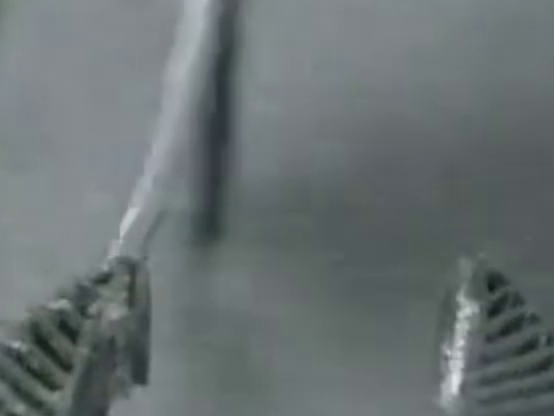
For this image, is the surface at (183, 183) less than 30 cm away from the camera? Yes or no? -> Yes
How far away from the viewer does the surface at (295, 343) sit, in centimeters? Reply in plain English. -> The surface at (295, 343) lies at roughly 14.8 cm from the camera.
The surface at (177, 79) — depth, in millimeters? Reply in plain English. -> The range from the camera to the surface at (177, 79) is 139 mm.
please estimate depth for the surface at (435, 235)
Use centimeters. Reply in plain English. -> Along the camera's viewing axis, the surface at (435, 235) is 14.3 cm out.
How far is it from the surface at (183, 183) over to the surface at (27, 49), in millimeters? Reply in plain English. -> The surface at (183, 183) and the surface at (27, 49) sit about 32 mm from each other.
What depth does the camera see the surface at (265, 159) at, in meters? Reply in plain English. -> The z-distance from the camera to the surface at (265, 159) is 0.141 m.
